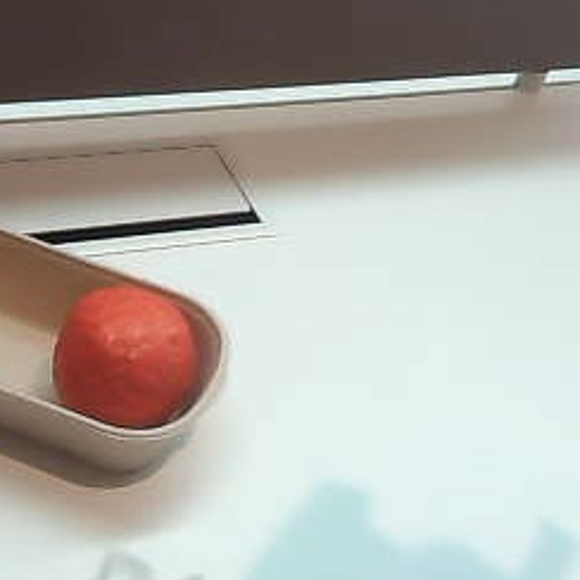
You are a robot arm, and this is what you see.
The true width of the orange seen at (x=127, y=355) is 2.8 inches.
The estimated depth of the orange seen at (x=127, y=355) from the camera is 20.5 inches.
